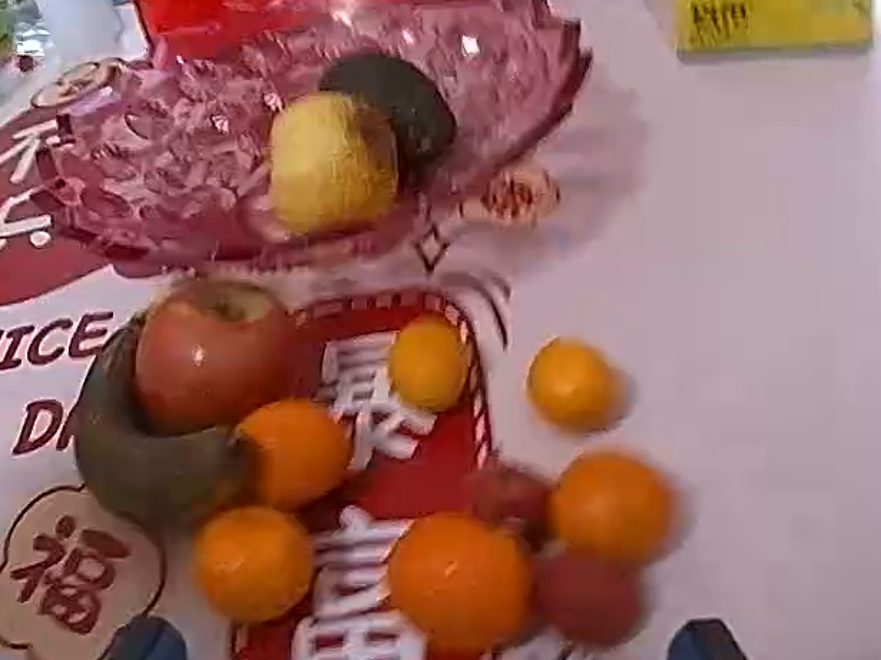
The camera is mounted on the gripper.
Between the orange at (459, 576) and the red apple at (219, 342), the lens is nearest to the orange.
